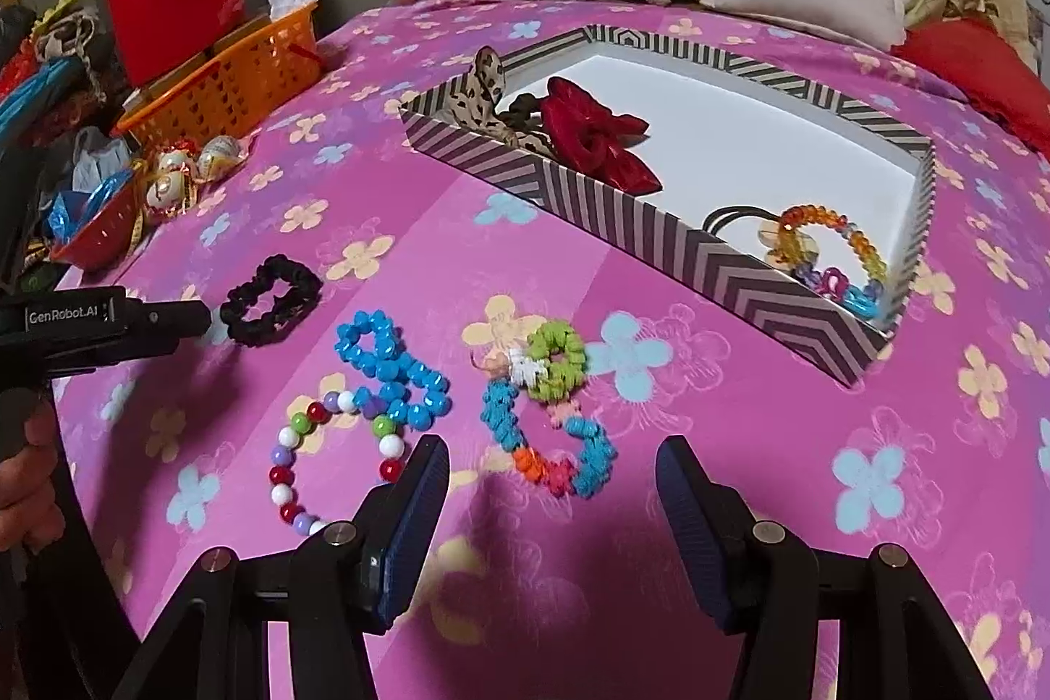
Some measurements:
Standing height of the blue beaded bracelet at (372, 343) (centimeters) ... 1.5
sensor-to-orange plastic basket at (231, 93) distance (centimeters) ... 39.2
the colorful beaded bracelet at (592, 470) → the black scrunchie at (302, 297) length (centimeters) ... 17.5
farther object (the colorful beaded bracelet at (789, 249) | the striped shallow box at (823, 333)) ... colorful beaded bracelet
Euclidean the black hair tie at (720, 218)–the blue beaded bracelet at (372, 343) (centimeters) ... 18.9
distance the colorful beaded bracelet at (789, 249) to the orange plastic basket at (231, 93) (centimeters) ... 60.2
